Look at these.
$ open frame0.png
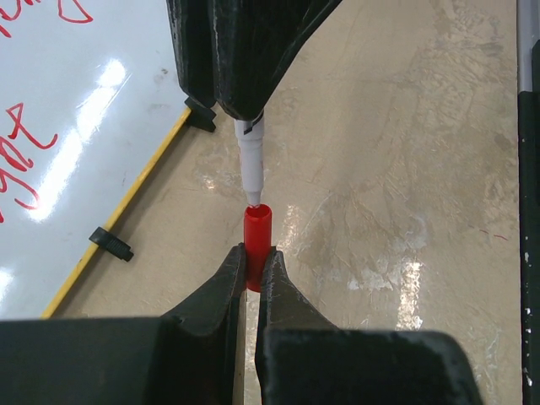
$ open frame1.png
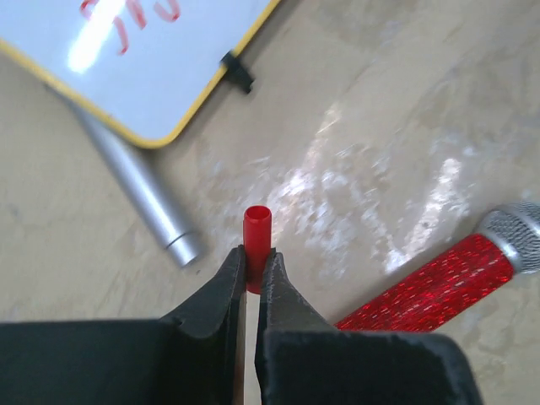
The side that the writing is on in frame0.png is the left.
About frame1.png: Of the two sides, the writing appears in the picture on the left.
